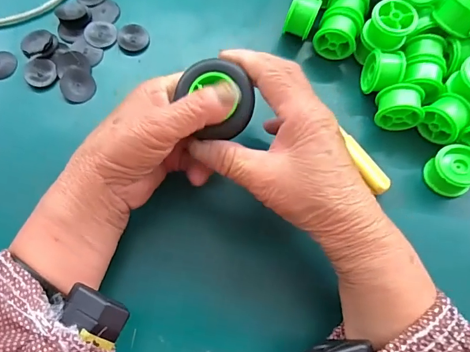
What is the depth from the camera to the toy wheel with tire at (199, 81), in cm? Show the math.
Edges: (214, 57), (214, 140)
Physical size parallel to the image plane: about 5.2 cm
Size in the image = 140 - 57 = 83 px
Focal length: about 390 px
Depth = focal length * physical size / size in the image = 390 * 5.2 / 83 = 24.4 cm
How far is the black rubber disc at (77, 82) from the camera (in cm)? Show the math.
Edges: (76, 66), (76, 104)
Physical size parallel to the image plane: about 3.2 cm
Size in the image = 104 - 66 = 38 px
Depth = focal length * physical size / size in the image = 390 * 3.2 / 38 = 32.8 cm
